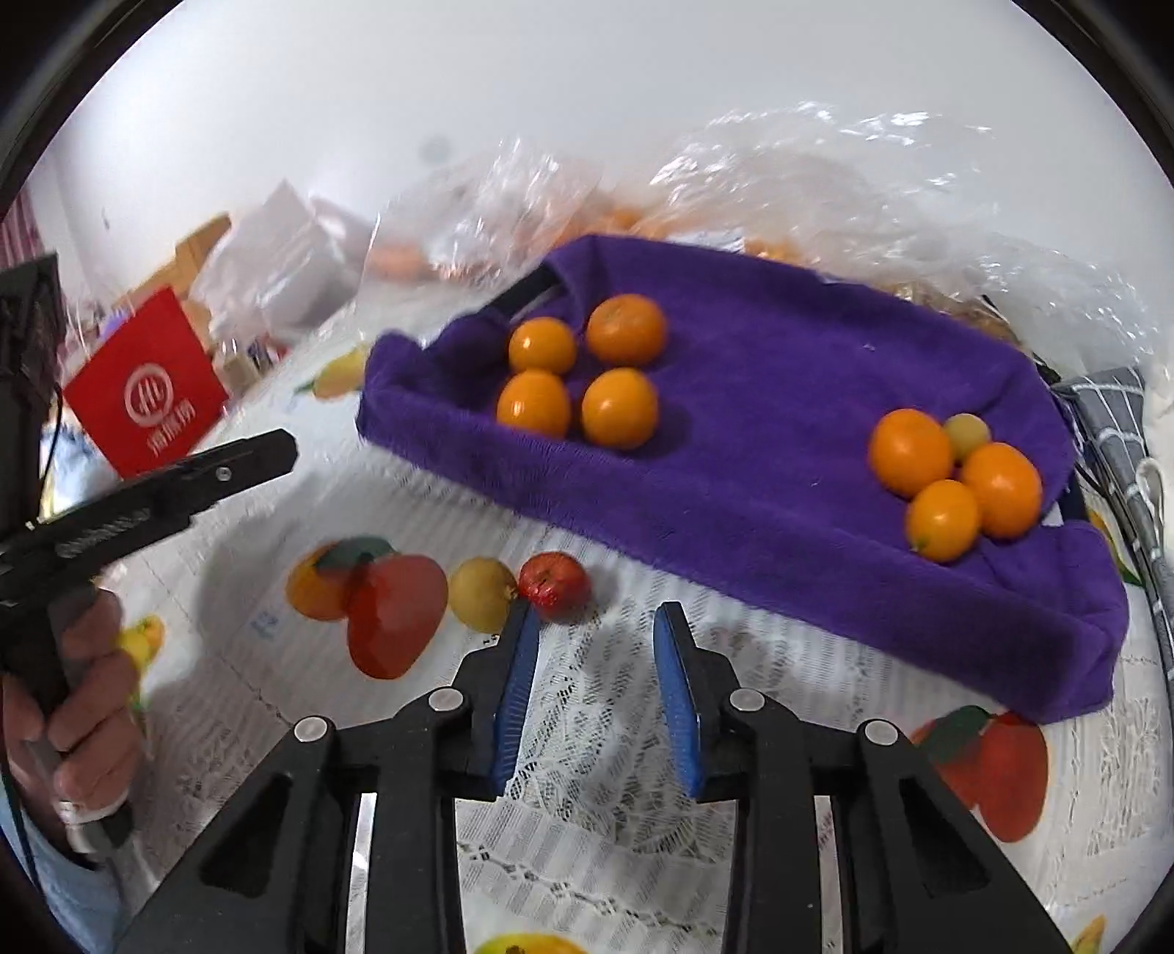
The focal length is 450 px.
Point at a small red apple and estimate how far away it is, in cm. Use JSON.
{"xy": [552, 581], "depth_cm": 14.0}
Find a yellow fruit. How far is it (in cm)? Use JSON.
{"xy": [968, 432], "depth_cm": 15.7}
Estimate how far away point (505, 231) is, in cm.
29.1
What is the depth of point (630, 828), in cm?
10.5
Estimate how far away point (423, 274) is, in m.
0.329
